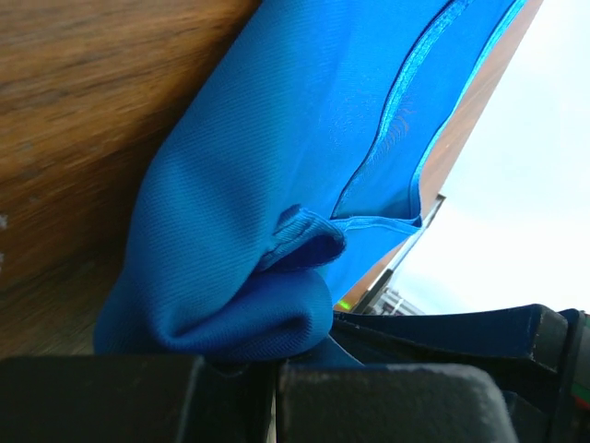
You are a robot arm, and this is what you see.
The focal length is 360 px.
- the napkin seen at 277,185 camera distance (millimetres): 70
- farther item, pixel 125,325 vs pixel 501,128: pixel 501,128
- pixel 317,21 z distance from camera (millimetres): 68
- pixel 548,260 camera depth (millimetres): 587
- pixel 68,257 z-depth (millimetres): 65
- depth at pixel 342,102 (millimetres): 111
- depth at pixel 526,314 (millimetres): 121
